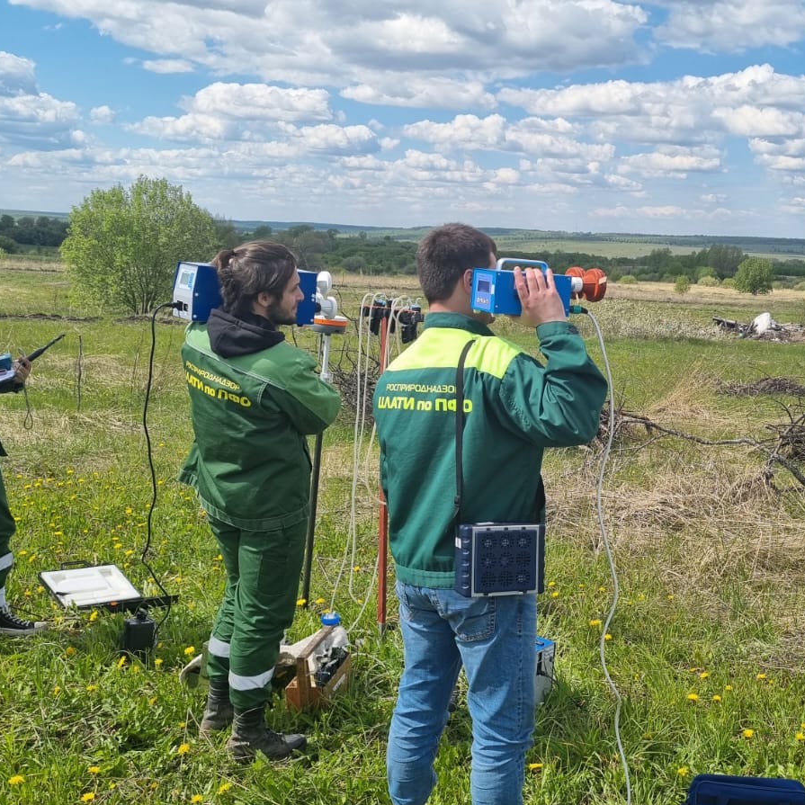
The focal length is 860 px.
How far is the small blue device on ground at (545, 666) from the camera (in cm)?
413.3
